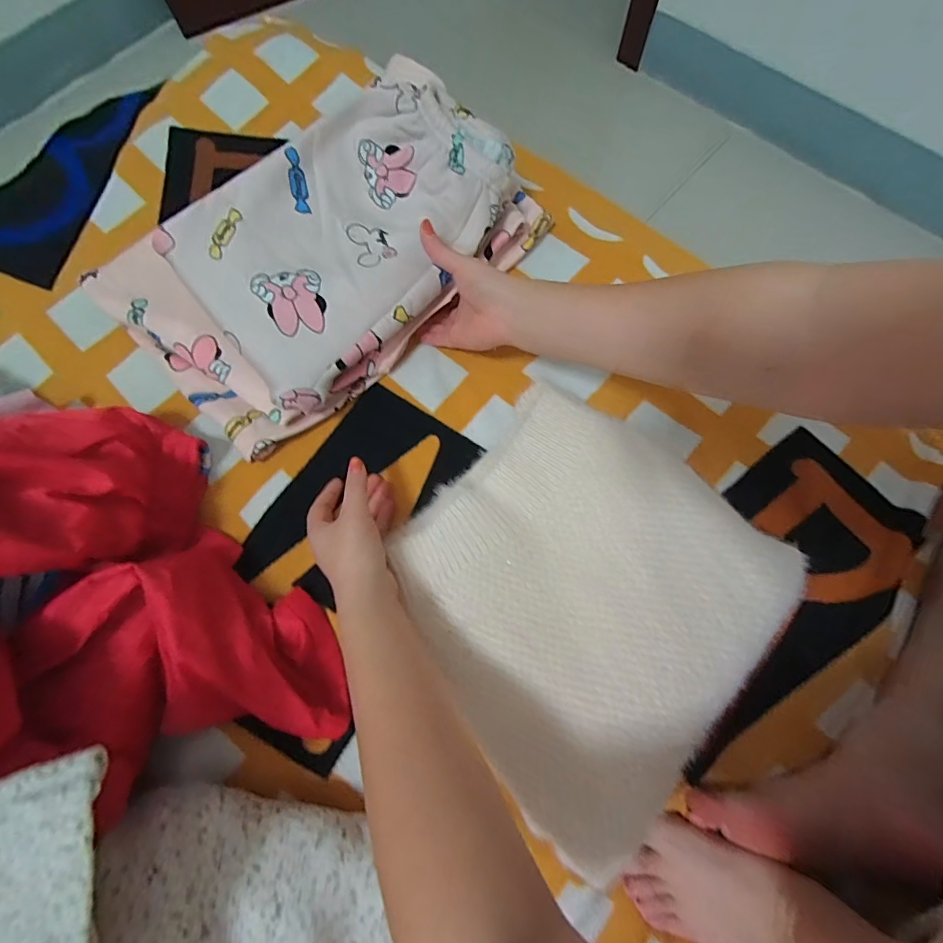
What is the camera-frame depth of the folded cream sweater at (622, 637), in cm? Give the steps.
Edge pixels: (797, 547), (561, 860)
Real span across the view: about 31.0 cm
Span in pixels = sqrt((797 - 561)^2 + (860 - 547)^2) = 392 px
Focal length: about 440 px
Depth = focal length * real span / span in pixels = 440 * 31.0 / 392 = 34.8 cm
